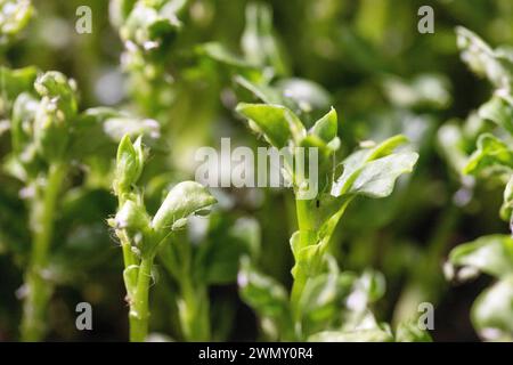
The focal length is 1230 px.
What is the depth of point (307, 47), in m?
0.57
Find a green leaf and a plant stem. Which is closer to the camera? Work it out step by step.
Green leaf: pixel (374, 170), depth ≈ 37.2 cm
Plant stem: pixel (40, 257), depth ≈ 43.9 cm
Compare the depths: 37.2 < 43.9
Closer: green leaf
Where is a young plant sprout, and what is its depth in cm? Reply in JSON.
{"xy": [317, 210], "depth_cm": 37.1}
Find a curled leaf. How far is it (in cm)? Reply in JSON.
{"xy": [181, 205], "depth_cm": 36.4}
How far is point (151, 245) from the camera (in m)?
0.36
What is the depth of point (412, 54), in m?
0.57
